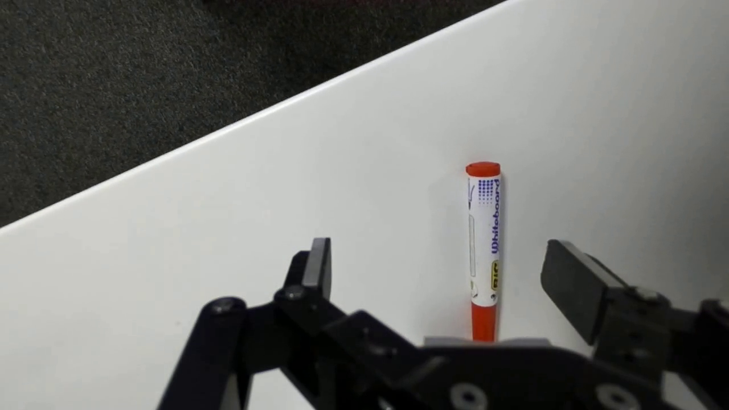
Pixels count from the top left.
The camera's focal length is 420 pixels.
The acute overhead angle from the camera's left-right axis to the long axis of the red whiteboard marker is 84°.
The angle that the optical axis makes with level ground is 74°.
